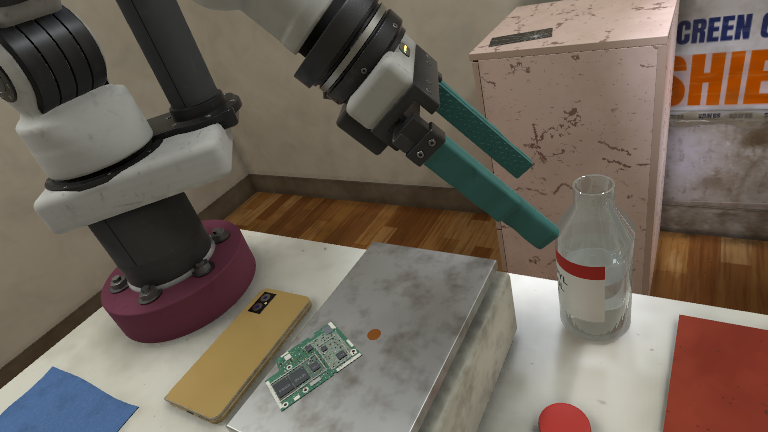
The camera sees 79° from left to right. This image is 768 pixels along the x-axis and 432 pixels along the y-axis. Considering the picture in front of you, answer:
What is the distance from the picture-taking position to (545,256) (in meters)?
1.412

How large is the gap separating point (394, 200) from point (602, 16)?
47.90 inches

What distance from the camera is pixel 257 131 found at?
2375 millimetres

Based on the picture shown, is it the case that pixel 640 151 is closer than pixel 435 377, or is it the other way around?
pixel 435 377

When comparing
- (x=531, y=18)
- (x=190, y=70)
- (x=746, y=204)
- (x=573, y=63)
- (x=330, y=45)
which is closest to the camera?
(x=330, y=45)

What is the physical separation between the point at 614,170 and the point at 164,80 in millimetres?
1034

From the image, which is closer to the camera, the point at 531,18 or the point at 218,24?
the point at 531,18

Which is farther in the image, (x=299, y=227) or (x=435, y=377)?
(x=299, y=227)

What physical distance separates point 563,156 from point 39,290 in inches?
76.32

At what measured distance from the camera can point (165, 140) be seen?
19.11 inches

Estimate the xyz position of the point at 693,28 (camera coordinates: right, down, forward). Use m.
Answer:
(0.819, -0.496, 1.242)

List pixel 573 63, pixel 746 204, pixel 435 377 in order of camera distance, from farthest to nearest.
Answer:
pixel 746 204 → pixel 573 63 → pixel 435 377

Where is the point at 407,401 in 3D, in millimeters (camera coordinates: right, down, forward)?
(14, 110, 278)

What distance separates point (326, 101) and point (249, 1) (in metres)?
1.818

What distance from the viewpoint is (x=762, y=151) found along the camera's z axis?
4.379 feet

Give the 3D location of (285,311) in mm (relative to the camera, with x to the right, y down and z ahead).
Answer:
(-103, 99, 489)

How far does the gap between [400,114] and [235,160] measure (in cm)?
242.6

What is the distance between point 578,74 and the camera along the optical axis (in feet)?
3.467

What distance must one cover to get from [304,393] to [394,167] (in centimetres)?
179.5

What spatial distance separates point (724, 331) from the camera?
35.1 cm

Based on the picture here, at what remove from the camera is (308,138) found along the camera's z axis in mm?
2222

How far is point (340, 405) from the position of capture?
0.944 ft

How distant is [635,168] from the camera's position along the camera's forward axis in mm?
1120
